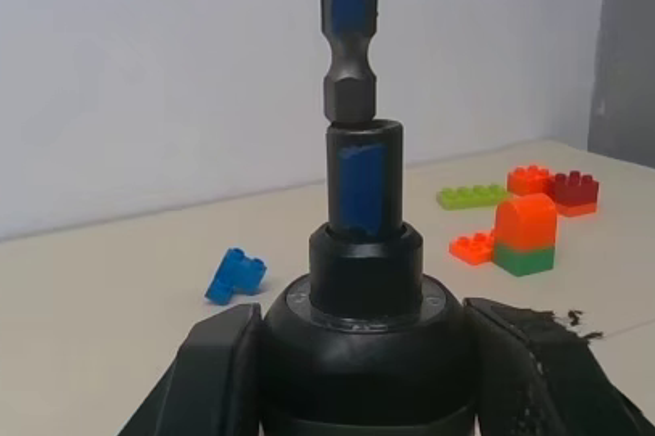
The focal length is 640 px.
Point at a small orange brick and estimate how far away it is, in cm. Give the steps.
Pixel: (473, 250)
Endpoints: (449, 249), (493, 249)
Size in the image = 493 - 449 = 44 px
Actual size ≈ 3.2 cm
Distance = focal length × actual size / size in the image = 640 × 3.2 / 44 = 46.5 cm
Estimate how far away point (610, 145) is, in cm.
82.3
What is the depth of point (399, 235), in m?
0.09
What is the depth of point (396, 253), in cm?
8.6
